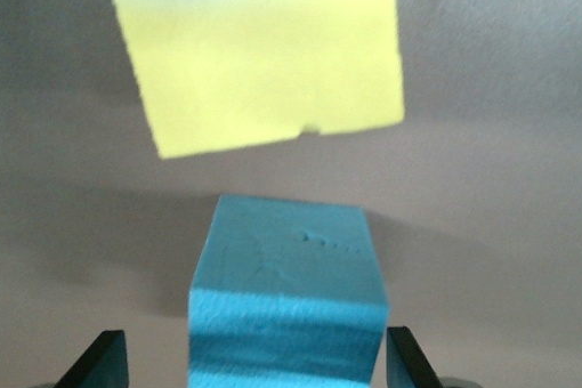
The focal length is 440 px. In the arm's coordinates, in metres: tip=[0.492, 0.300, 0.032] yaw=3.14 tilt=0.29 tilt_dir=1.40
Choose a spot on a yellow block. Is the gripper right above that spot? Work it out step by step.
Yellow block: at (261, 23)
Spot straight below the gripper: (257, 333)
Error right in the picture ≈ 0.002 m
Error up in the picture ≈ 0.107 m
Picture right, in the arm's axes = (cos(yaw), sin(yaw)) = (cos(3.14), sin(3.14)) = (-1.000, 0.002)
Picture up, in the arm's axes = (-sin(yaw), cos(yaw)) = (-0.002, -1.000)
Move = error right × picture right + error up × picture up = 0.002 × (-1.000, 0.002) + 0.107 × (-0.002, -1.000) = (-0.002, -0.107) m
New position = tip + move = (0.492, 0.300) + (-0.002, -0.107) = (0.490, 0.193) m
Distance to move = √((-0.002)² + (-0.107)²) = 0.107 m
Lined up (within 0.02 m)? 0.107 ≥ 0.02, so no
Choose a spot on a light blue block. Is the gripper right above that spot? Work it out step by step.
Light blue block: at (288, 318)
Spot straight below the gripper: (257, 333)
Error right in the picture ≈ 0.012 m
Error up in the picture ≈ 0.025 m
Picture right, in the arm's axes = (cos(yaw), sin(yaw)) = (cos(3.14), sin(3.14)) = (-1.000, 0.002)
Picture up, in the arm's axes = (-sin(yaw), cos(yaw)) = (-0.002, -1.000)
Move = error right × picture right + error up × picture up = 0.012 × (-1.000, 0.002) + 0.025 × (-0.002, -1.000) = (-0.012, -0.025) m
New position = tip + move = (0.492, 0.300) + (-0.012, -0.025) = (0.480, 0.275) m
Distance to move = √((-0.012)² + (-0.025)²) = 0.028 m
Lined up (within 0.02 m)? 0.028 ≥ 0.02, so no
